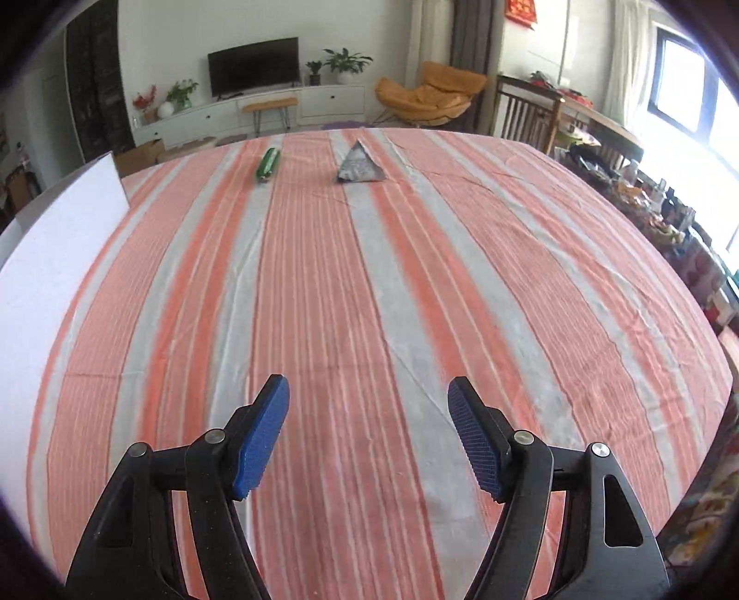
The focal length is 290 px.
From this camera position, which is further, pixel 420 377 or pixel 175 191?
pixel 175 191

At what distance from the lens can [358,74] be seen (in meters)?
1.979

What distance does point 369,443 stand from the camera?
5.18 inches

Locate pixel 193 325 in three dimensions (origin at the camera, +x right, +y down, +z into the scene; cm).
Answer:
(-12.1, 1.4, 17.5)

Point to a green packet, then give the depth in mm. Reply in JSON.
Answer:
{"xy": [268, 163], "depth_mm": 325}

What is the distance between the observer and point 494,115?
174.0 centimetres

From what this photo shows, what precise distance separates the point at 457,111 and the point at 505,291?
74.22 inches

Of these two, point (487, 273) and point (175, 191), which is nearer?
point (487, 273)

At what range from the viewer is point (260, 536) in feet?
0.313

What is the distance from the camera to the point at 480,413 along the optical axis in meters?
0.084

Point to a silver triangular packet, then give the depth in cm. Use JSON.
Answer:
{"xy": [359, 165], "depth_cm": 31.2}

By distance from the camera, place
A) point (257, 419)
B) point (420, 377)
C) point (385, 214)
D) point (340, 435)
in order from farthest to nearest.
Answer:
point (385, 214), point (420, 377), point (340, 435), point (257, 419)

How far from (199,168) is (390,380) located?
0.453m

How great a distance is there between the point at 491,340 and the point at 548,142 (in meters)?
1.934

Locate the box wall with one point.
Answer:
[61,240]

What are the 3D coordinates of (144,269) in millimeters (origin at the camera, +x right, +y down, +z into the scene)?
(-213, -35, 213)

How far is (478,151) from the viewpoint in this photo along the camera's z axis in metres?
0.440

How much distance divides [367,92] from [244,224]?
2.628 m

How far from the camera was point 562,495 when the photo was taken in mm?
103

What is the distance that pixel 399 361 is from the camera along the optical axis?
0.539ft
